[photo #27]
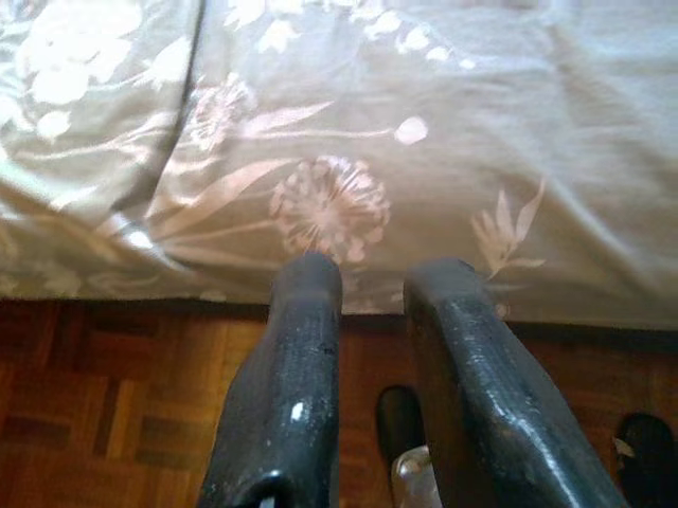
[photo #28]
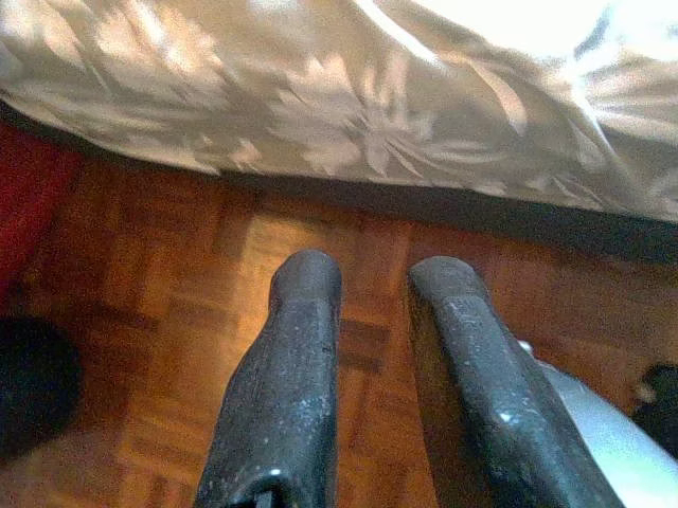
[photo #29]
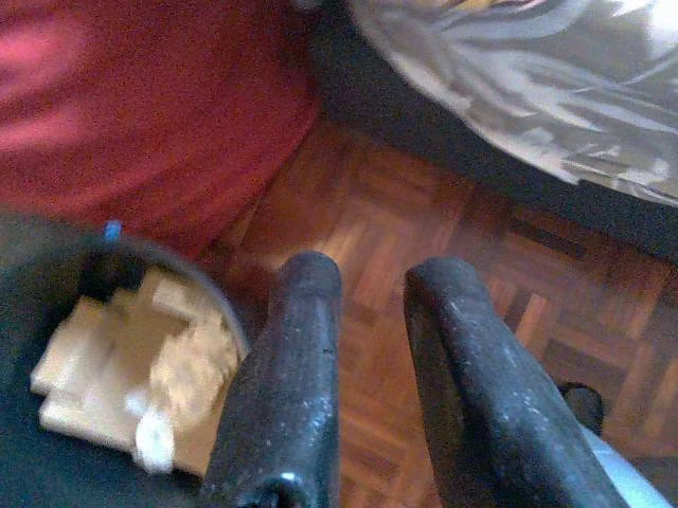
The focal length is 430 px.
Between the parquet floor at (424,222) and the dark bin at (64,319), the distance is 48.6 centimeters.
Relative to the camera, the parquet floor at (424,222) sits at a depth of 64.7 centimeters.
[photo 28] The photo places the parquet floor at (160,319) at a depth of 80.6 centimeters.
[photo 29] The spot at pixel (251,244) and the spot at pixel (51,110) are 36.8 centimeters apart.
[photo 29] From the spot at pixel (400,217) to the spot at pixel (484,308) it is 58.3 centimeters.
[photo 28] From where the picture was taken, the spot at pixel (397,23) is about 27.8 centimeters away.
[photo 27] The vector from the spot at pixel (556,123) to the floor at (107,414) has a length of 82.8 centimeters.
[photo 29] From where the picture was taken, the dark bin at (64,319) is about 47.7 centimeters away.
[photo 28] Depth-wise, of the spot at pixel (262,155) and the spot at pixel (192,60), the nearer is the spot at pixel (192,60).
